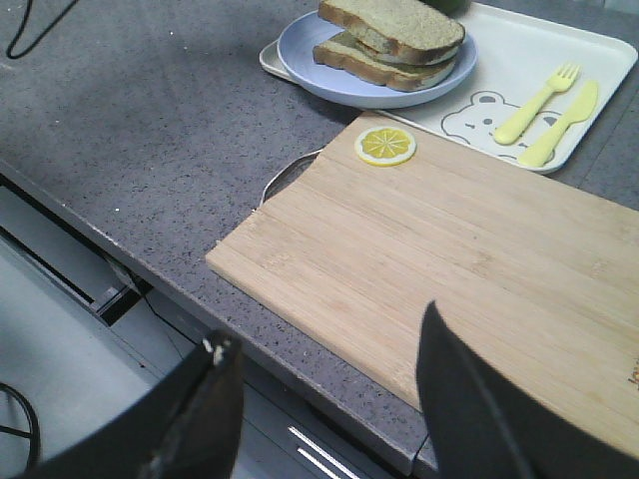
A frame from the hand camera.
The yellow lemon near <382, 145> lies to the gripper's right.
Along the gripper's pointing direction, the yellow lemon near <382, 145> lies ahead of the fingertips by 14.7 inches.
